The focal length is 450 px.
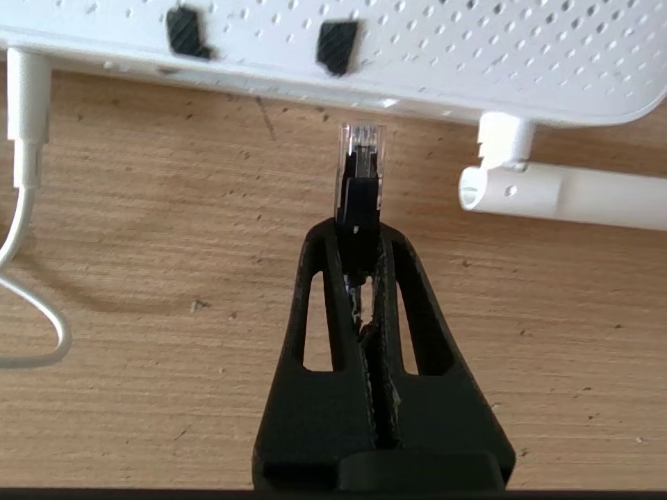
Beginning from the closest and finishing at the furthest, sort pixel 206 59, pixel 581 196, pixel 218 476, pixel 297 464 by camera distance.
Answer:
1. pixel 297 464
2. pixel 206 59
3. pixel 581 196
4. pixel 218 476

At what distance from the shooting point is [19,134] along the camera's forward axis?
3.89 inches

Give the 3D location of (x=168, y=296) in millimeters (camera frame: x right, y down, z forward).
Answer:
(-51, 14, 137)

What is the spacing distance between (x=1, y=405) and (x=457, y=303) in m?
0.151

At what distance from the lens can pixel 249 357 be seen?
14.5 cm

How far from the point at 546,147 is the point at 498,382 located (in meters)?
0.084

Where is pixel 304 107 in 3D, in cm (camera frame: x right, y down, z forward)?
(-0.9, -4.2, 13.3)

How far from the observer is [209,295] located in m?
0.139

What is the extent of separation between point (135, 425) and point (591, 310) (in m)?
0.164

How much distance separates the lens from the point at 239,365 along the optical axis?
0.477 ft

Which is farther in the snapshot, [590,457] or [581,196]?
[590,457]

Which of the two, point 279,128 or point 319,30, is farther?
point 279,128

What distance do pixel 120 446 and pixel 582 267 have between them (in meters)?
0.170

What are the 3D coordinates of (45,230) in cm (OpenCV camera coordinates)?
(-8.4, -0.6, 12.7)

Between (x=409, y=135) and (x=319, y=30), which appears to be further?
(x=409, y=135)

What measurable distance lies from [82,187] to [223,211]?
0.041 meters

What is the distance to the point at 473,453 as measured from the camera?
0.063m

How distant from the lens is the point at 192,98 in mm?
127

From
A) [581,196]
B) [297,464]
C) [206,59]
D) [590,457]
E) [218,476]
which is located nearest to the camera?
[297,464]

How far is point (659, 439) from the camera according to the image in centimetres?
18.2

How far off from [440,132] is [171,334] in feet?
0.347

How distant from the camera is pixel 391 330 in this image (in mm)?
90

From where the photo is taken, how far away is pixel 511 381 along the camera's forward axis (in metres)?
0.165
